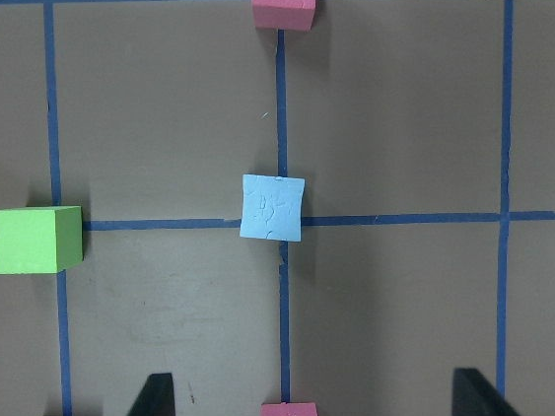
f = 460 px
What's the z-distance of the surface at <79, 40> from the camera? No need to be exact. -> Approx. 480 millimetres
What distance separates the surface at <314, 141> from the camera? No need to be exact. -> Approx. 491 millimetres
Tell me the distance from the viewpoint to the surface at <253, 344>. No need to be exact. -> Approx. 500 millimetres
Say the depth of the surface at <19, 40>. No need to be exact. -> Approx. 478 millimetres
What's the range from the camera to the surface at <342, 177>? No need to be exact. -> Approx. 493 millimetres
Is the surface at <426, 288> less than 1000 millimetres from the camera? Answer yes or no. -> Yes
